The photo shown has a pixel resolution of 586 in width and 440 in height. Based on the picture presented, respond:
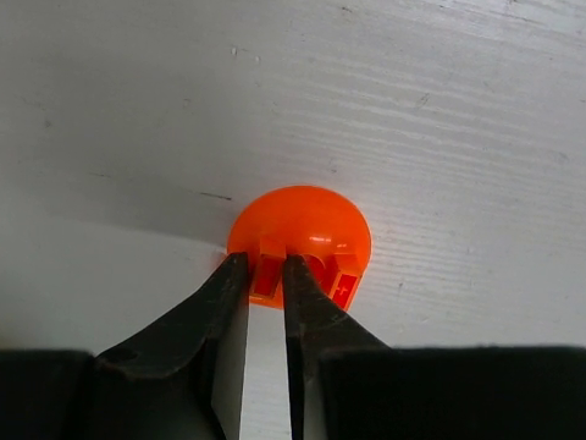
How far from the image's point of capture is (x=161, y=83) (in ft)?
0.427

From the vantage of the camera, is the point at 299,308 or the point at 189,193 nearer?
the point at 299,308

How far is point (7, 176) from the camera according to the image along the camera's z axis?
14.0 cm

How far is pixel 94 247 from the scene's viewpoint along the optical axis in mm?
153

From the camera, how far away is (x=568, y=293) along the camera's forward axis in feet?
0.577

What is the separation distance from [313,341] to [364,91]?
0.264 ft

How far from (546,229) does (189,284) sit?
0.400 feet

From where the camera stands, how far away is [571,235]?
164 mm

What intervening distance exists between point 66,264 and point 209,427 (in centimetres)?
10.3

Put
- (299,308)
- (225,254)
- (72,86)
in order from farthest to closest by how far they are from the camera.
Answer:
(225,254)
(72,86)
(299,308)

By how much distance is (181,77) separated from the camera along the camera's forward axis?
130 mm

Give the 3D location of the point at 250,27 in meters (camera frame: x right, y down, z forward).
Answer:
(-0.011, -0.051, 0.125)

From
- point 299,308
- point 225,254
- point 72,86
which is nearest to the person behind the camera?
point 299,308

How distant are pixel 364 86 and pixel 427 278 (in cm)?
7.2

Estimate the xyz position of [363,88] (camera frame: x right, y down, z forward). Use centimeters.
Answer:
(2.0, -3.7, 13.5)

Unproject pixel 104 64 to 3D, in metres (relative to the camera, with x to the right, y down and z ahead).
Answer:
(-0.051, -0.042, 0.127)

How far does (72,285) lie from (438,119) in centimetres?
13.0

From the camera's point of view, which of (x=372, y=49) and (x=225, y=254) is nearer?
(x=372, y=49)

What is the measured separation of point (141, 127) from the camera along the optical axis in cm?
13.6

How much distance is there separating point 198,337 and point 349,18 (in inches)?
3.57

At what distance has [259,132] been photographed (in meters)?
0.139

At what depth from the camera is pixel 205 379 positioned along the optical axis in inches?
2.83

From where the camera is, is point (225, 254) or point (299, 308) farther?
point (225, 254)
